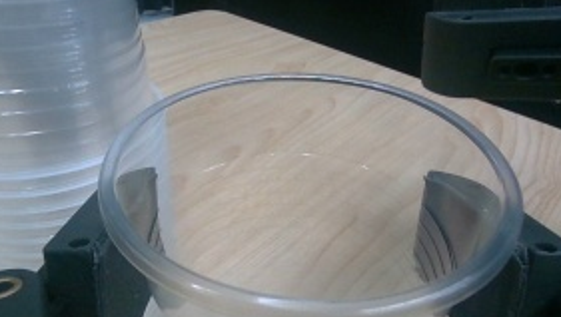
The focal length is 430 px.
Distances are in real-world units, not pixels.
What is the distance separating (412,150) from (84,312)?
3.40 inches

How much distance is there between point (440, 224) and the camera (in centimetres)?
10.5

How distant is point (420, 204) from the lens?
0.120 meters

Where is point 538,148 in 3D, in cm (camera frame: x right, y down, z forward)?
(19.5, -0.7, 34.4)

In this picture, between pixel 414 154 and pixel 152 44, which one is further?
pixel 152 44

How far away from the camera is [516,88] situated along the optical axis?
12.6cm

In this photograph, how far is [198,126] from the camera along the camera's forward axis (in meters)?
0.120

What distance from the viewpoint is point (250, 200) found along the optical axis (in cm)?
15.6

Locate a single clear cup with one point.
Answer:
(306, 302)

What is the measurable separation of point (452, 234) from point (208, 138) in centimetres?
6.9

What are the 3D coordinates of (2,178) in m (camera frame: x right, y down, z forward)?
(-0.065, 0.005, 0.097)

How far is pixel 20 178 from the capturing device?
0.098 m

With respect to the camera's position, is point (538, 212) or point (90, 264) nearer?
point (90, 264)

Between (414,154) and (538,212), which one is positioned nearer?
(414,154)

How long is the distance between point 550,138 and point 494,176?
12.71 inches

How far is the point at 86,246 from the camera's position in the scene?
7.0 cm

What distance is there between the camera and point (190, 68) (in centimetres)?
39.6

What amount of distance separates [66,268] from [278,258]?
14.1 cm
